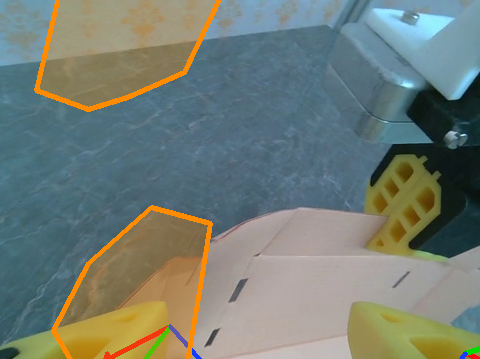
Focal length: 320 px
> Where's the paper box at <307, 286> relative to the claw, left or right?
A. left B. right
B. right
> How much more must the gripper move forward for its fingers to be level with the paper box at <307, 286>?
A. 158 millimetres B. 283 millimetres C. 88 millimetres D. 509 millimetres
C. 88 millimetres
